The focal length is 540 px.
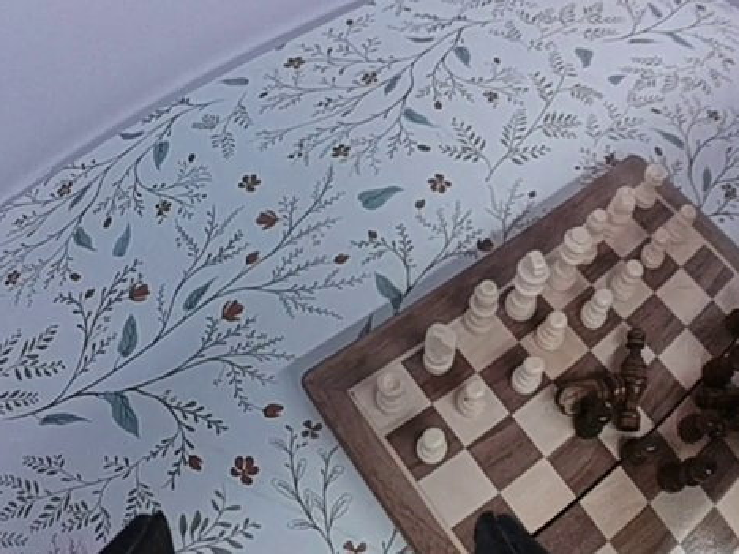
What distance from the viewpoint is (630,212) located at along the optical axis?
0.988ft

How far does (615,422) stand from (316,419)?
0.556 ft

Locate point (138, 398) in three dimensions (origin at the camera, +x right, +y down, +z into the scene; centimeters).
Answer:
(-14.7, 7.9, 31.8)

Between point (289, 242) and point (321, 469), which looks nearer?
point (321, 469)

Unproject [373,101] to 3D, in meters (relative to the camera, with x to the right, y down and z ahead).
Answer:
(0.005, -0.146, 0.433)

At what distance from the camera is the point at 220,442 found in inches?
11.87

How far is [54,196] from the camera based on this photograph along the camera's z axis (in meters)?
0.412

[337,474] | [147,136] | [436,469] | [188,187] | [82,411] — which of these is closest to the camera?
[436,469]

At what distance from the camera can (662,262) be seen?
0.313 m

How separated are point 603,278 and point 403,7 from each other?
35.3cm

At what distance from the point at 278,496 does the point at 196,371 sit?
0.096 metres

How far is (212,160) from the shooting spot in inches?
16.30

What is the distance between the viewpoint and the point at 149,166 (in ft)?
1.369

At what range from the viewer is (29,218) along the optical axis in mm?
401

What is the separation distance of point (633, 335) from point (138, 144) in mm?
410

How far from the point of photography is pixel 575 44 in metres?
0.462

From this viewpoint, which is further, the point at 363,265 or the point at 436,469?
the point at 363,265

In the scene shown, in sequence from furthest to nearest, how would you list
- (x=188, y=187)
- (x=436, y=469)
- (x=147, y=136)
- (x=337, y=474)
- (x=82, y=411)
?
(x=147, y=136)
(x=188, y=187)
(x=82, y=411)
(x=337, y=474)
(x=436, y=469)

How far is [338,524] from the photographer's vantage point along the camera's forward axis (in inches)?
10.84

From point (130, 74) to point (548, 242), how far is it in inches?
15.15

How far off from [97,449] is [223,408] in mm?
90

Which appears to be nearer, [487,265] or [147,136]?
[487,265]

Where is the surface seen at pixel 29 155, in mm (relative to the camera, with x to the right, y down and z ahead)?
(-312, -113, 418)
